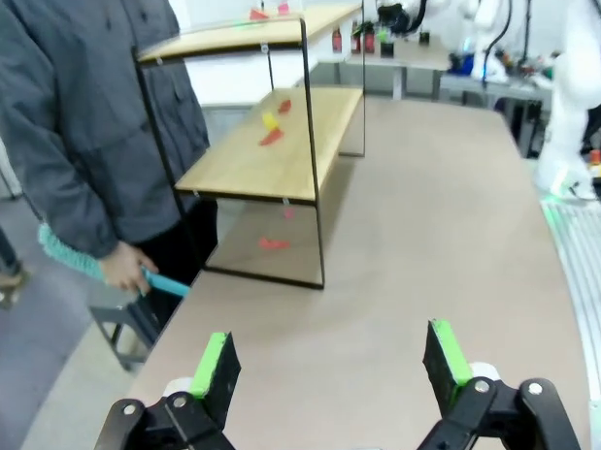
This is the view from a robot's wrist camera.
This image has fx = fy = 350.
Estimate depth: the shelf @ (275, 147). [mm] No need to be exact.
515
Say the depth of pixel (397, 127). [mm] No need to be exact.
908
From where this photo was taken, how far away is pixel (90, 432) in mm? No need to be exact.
1085
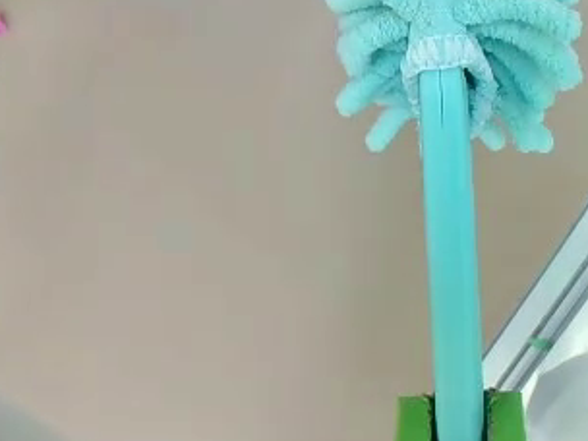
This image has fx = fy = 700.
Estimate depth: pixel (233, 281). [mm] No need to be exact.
494
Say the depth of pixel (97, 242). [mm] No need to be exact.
507
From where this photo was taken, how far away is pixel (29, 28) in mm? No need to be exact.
472
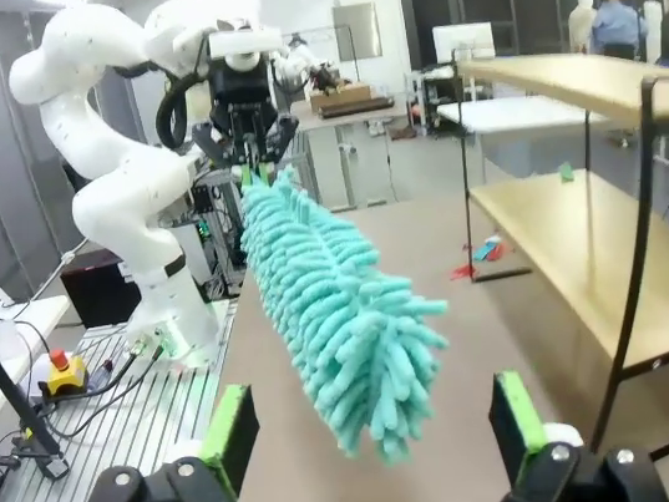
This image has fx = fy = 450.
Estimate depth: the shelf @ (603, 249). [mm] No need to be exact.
407
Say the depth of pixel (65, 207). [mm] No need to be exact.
4277
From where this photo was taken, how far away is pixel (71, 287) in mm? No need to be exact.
2158
